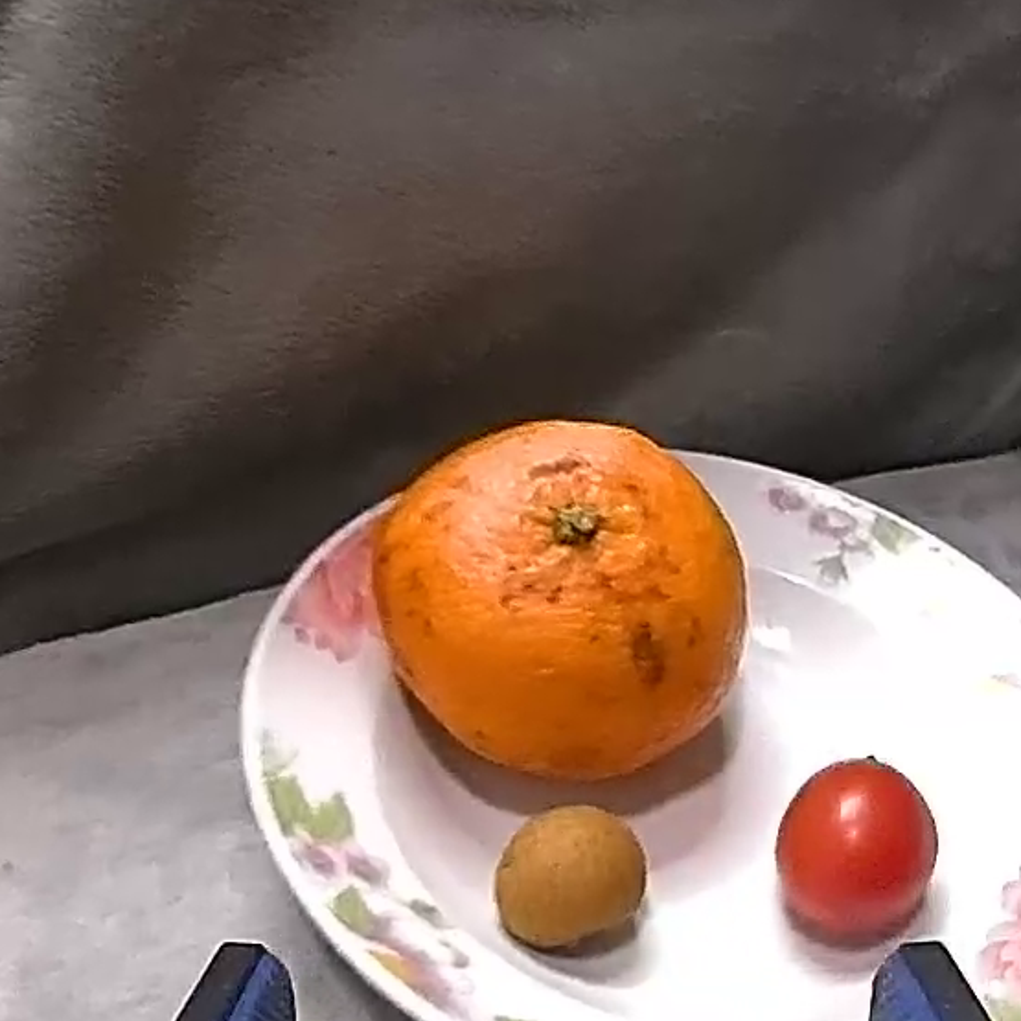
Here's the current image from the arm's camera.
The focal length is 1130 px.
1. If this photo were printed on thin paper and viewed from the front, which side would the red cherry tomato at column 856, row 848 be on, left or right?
Right
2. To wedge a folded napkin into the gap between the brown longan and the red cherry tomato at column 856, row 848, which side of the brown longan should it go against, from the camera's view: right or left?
Right
